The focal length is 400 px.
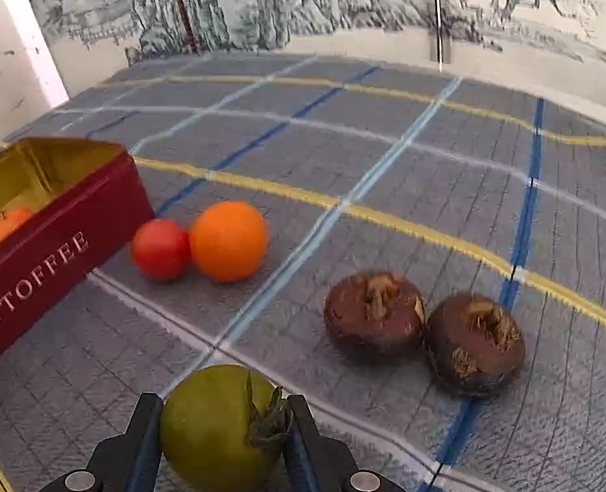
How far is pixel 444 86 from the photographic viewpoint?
41.1cm

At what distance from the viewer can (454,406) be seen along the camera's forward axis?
134 mm

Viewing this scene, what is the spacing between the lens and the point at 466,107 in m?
0.358

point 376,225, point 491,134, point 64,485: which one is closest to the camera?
point 64,485

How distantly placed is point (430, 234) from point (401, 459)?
123 mm

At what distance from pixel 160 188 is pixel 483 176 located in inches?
8.97

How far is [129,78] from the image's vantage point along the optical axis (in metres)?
0.608

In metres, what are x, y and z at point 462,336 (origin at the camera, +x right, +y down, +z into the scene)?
(0.058, 0.030, 0.132)

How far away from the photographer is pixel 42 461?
0.387ft

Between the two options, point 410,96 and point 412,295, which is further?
point 410,96

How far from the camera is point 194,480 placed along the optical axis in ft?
0.303

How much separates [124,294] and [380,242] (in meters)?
0.136

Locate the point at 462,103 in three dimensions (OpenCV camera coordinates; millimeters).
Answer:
(166, -146, 368)

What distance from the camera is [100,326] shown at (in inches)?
6.89

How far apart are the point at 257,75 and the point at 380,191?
316 millimetres

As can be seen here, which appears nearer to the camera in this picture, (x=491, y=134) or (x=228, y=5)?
(x=491, y=134)

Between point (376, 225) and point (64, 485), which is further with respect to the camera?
point (376, 225)

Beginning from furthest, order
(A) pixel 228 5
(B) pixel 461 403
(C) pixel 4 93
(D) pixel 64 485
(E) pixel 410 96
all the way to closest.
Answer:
(C) pixel 4 93
(A) pixel 228 5
(E) pixel 410 96
(B) pixel 461 403
(D) pixel 64 485

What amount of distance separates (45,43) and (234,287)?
111.9cm

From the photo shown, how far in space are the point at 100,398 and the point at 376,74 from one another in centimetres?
44.6

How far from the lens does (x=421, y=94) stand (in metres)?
0.388

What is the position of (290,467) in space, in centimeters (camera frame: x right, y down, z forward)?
(-0.1, 5.6, 9.2)

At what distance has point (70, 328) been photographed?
0.176 meters
